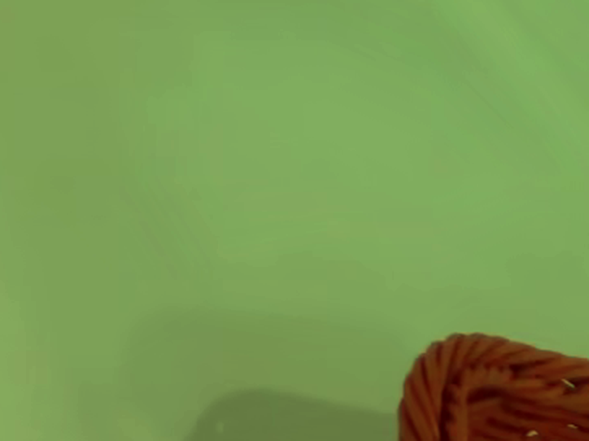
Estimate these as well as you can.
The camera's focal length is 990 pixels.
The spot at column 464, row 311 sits 39 centimeters from the camera.
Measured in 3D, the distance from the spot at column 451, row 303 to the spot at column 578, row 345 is 6 centimeters.
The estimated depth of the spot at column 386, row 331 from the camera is 37 centimeters.
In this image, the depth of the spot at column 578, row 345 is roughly 40 centimeters.
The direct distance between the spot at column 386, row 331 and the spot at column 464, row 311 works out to 4 centimeters.
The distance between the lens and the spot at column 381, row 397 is 36 centimeters.
